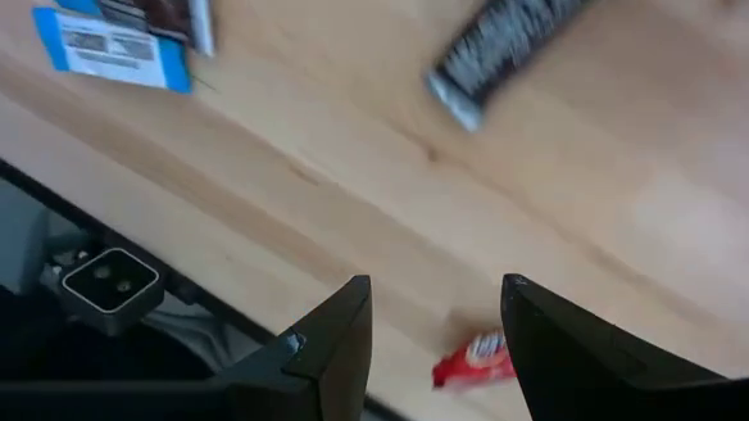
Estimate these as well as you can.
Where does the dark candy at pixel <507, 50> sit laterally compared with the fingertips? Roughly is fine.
0.03 metres right
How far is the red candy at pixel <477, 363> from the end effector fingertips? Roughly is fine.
0.12 metres
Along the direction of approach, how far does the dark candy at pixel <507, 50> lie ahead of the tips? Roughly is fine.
0.07 metres
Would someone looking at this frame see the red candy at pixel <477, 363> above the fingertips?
no
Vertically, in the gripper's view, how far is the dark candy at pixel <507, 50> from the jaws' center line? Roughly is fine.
0.06 metres up
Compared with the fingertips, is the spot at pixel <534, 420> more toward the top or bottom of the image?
bottom
